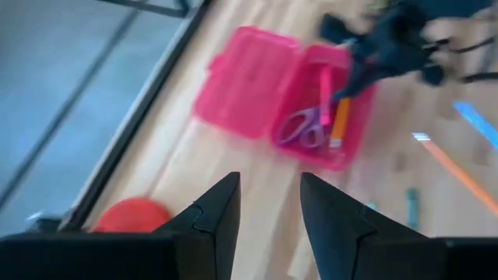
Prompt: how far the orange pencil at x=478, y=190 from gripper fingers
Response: 41.7 cm

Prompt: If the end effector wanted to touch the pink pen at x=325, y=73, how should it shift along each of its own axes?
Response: Right by 13.0 cm, then up by 1.5 cm, then forward by 39.5 cm

